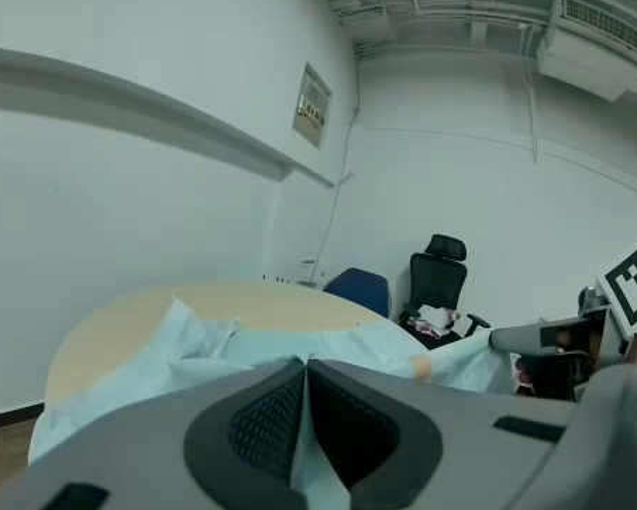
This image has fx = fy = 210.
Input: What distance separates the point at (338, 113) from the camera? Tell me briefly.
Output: That's 68.6 inches.
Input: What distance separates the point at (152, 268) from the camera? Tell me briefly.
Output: That's 33.6 inches.
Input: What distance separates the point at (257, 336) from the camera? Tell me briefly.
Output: That's 20.1 inches.
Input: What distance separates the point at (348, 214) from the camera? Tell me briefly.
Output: That's 80.8 inches.
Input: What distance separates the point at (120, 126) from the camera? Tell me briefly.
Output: That's 22.3 inches.
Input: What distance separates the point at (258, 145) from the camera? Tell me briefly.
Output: That's 45.7 inches.
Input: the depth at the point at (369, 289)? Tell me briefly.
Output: Around 49.1 inches.
